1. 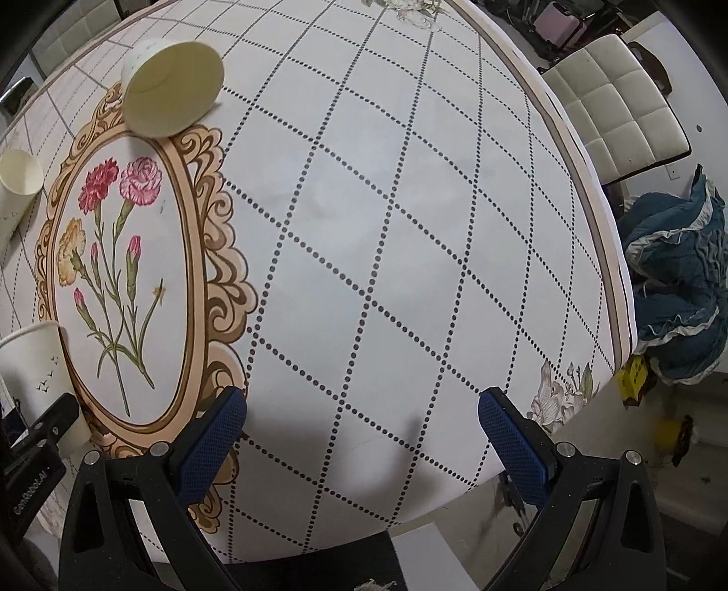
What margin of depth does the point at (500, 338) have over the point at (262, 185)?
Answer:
Around 0.026 m, I think.
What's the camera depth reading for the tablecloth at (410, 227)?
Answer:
It's about 0.168 m away.
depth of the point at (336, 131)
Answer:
Approximately 0.161 m.
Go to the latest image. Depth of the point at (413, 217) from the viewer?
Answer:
Estimated at 0.169 m.
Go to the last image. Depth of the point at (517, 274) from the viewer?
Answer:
It's about 0.183 m away.
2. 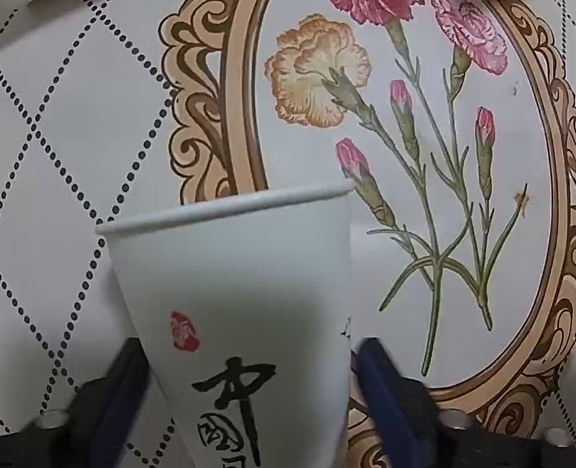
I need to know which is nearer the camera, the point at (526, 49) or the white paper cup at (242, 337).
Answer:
Should be the white paper cup at (242, 337).
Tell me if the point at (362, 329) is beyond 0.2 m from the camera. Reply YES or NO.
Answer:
NO
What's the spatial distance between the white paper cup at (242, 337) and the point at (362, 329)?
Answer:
0.078 m or so.
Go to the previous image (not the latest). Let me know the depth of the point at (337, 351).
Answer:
Approximately 0.159 m.
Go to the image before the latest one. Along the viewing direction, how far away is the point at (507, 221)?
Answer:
Looks like 0.182 m.
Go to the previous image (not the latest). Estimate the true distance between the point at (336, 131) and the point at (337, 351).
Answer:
~0.144 m
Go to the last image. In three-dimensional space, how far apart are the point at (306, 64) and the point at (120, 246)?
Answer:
Looks like 0.110 m.
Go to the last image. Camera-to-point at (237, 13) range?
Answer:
Its depth is about 0.147 m.
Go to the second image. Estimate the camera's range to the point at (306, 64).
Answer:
The camera is 0.148 m from the point at (306, 64).
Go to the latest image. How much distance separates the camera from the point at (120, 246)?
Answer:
It's about 0.080 m away.
